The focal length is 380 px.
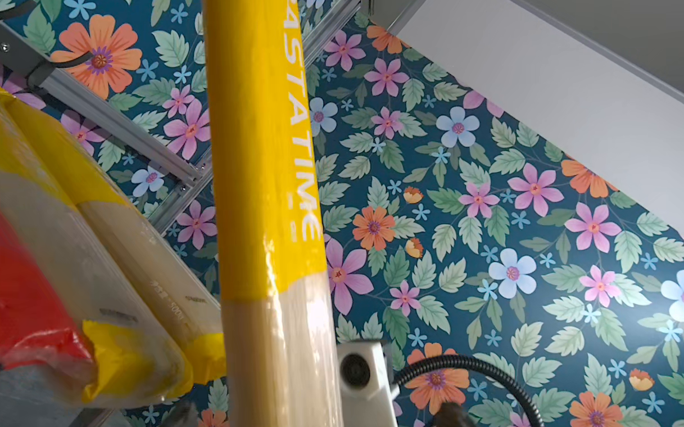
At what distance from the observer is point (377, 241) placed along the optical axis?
0.78 meters

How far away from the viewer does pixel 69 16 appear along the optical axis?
41.8 centimetres

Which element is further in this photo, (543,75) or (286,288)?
(543,75)

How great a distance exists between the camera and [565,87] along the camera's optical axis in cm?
82.8

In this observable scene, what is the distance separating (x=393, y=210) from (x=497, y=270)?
22.8 centimetres

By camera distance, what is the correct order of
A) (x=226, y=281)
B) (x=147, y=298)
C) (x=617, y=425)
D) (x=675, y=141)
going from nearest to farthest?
1. (x=226, y=281)
2. (x=147, y=298)
3. (x=617, y=425)
4. (x=675, y=141)

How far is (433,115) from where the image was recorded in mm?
822

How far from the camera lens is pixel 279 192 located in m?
0.12

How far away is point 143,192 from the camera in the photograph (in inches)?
28.84

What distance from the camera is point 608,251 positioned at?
0.74 metres

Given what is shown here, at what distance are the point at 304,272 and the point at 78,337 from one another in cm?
8.4

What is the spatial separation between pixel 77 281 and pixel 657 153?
3.218 ft

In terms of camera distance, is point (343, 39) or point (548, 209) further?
point (343, 39)

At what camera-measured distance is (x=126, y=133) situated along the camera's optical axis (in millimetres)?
566

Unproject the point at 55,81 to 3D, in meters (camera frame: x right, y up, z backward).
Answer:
(-0.338, 0.146, -0.421)

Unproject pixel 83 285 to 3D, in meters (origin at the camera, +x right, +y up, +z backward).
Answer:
(-0.107, -0.028, -0.149)

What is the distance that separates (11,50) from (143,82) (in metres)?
0.20

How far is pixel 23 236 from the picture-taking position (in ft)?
0.47

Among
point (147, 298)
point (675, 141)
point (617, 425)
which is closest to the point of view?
point (147, 298)

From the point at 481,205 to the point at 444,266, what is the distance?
0.14m

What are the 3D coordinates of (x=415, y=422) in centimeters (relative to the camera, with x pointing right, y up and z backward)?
(13.4, -36.7, -71.6)

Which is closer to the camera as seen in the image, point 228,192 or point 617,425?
point 228,192

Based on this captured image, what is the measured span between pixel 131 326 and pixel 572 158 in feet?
2.79
